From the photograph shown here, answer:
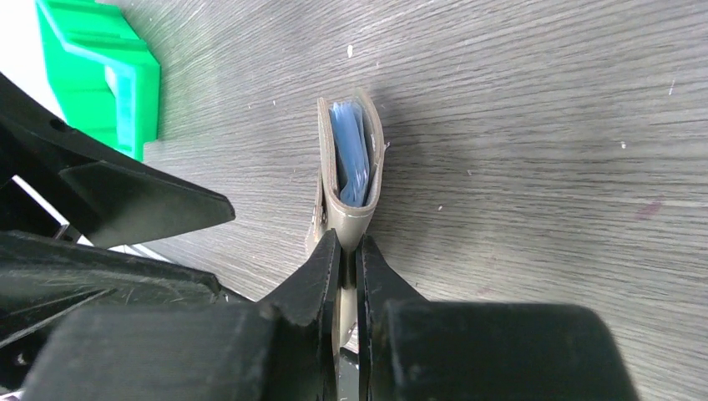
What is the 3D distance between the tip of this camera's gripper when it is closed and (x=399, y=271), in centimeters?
6.3

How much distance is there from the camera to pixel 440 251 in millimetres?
180

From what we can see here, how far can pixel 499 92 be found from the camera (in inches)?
5.66

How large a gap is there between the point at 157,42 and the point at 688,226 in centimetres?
44.9

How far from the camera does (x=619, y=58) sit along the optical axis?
0.115 meters

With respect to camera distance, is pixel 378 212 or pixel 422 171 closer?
pixel 422 171

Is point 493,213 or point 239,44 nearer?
point 493,213

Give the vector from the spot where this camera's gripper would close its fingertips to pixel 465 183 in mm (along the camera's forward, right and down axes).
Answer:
(13, 52, -25)

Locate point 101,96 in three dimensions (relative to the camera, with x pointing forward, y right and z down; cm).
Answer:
(46.8, -33.4, -13.8)

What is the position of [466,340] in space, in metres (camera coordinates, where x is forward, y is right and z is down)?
(0.032, 0.010, 0.012)

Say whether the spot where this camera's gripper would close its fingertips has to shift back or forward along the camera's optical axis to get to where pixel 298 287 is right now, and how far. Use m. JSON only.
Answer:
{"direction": "back", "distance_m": 0.060}

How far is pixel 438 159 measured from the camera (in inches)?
6.67

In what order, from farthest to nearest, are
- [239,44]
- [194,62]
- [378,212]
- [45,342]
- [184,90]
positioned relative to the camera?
1. [184,90]
2. [194,62]
3. [239,44]
4. [378,212]
5. [45,342]

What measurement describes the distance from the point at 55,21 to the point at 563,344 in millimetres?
492

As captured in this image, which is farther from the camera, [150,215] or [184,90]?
[184,90]

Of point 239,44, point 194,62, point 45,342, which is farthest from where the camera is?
point 194,62

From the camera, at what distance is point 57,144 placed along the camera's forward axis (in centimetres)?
14.6

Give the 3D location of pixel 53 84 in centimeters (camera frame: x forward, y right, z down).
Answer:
(45.0, -38.2, -14.7)

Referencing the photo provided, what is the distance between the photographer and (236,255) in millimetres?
347

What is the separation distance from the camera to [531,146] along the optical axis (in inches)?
5.48

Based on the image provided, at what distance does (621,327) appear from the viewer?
13.0cm

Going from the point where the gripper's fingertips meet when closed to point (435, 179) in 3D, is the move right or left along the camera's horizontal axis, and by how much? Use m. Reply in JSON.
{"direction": "right", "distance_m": 0.041}

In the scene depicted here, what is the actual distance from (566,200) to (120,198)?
0.623 feet

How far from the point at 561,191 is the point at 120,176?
183 millimetres

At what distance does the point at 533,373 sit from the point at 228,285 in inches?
15.15

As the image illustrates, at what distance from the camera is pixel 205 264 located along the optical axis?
0.409 m

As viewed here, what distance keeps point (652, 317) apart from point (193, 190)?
0.621ft
